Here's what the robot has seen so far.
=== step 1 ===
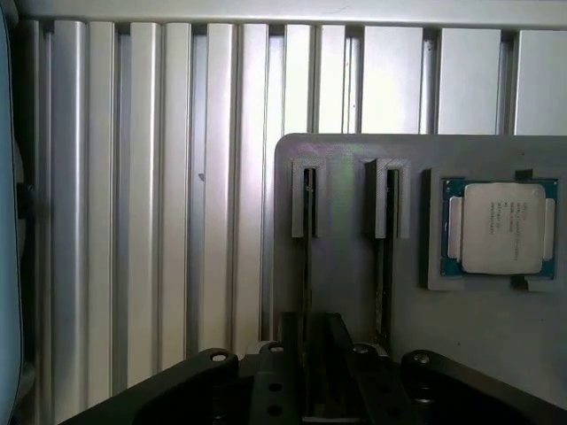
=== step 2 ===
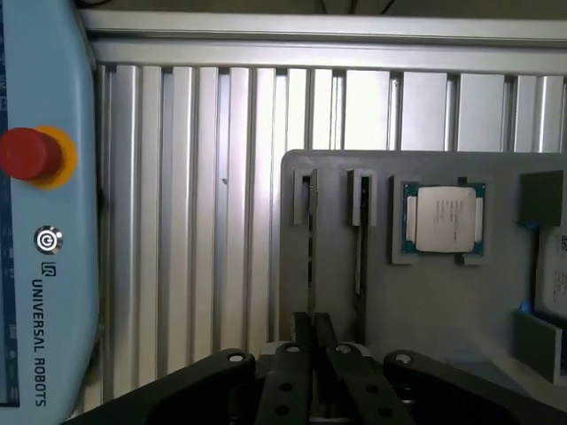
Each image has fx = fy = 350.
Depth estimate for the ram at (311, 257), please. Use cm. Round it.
About 24 cm
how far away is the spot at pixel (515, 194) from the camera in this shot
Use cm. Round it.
About 23 cm
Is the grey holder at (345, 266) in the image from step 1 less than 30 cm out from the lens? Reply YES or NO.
YES
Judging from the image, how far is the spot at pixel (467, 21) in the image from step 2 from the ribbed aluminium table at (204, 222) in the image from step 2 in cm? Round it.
About 23 cm
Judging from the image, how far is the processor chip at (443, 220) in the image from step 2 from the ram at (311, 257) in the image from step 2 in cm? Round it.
About 9 cm
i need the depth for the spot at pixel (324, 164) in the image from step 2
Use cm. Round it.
About 24 cm
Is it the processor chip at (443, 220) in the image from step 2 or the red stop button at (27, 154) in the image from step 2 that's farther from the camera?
The processor chip
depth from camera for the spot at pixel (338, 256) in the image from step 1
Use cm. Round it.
About 17 cm
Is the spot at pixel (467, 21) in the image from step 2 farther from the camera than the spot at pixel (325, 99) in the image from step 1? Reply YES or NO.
YES
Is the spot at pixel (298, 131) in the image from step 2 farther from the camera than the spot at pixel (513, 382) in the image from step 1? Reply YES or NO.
YES
